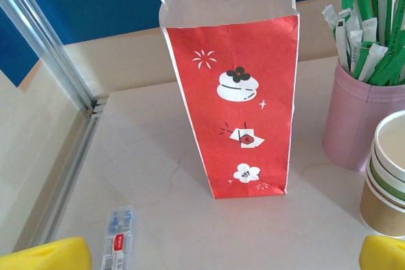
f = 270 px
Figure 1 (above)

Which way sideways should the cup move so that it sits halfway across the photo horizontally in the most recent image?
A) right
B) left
B

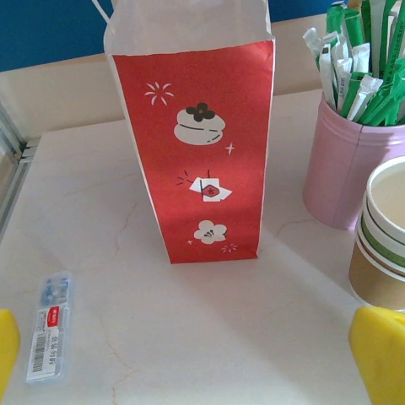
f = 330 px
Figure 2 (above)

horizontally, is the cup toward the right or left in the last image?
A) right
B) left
A

